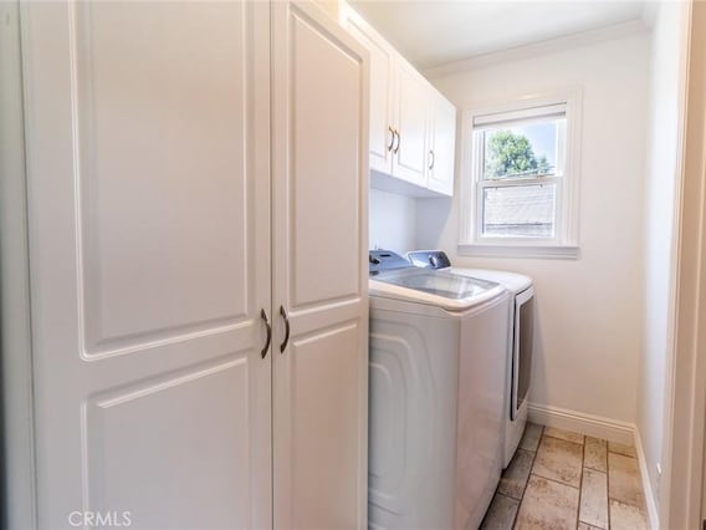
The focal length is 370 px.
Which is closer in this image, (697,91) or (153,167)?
(153,167)

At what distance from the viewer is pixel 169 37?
76cm

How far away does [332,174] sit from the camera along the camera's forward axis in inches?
46.6

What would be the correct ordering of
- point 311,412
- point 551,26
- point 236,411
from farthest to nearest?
point 551,26, point 311,412, point 236,411

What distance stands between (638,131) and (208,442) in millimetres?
2613

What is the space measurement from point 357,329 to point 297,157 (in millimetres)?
615

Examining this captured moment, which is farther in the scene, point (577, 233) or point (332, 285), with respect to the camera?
point (577, 233)

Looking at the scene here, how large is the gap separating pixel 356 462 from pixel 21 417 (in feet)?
3.27

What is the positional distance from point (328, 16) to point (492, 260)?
6.34ft

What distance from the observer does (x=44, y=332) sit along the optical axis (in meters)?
0.61

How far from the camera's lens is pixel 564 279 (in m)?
2.34

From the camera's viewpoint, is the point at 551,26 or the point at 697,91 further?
the point at 551,26

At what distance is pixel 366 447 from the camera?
1377mm

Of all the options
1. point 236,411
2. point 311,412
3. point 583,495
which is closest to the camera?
point 236,411

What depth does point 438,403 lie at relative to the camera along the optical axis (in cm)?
126

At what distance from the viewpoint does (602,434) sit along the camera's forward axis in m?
2.24

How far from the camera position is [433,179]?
2.34m

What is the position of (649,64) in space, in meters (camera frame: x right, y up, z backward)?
(1.67, 1.13, -2.03)

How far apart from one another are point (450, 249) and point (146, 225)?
2.29 metres

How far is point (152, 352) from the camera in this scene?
0.76m

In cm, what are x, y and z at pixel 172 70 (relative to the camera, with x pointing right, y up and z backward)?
(-36, 39, -76)

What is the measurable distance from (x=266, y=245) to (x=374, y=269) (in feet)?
3.17

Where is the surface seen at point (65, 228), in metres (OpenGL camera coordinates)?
(-0.47, 0.06, -0.63)
